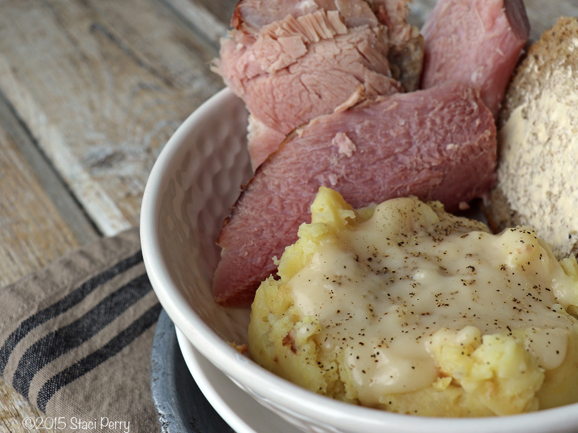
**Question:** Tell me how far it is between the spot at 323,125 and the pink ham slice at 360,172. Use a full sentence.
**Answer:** Going straight from the spot at 323,125 to the pink ham slice at 360,172 covers 0.019 m.

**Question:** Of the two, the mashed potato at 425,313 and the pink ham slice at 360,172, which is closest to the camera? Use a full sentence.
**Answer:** Of the mashed potato at 425,313 and the pink ham slice at 360,172, the lower depth value goes to the mashed potato.

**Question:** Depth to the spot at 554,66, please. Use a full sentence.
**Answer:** The spot at 554,66 is at a depth of 0.283 m.

